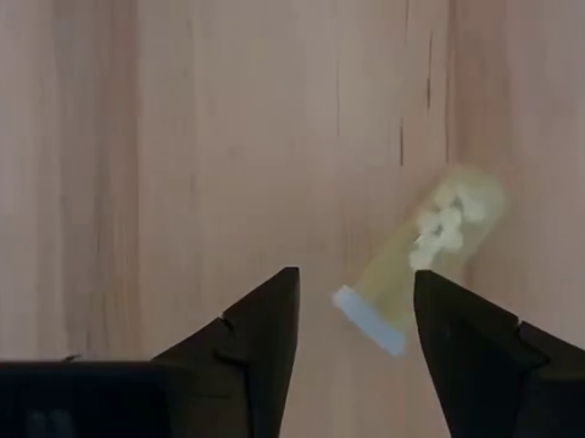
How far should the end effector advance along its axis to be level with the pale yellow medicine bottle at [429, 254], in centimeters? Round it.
3
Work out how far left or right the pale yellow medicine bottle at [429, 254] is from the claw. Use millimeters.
26 to the right
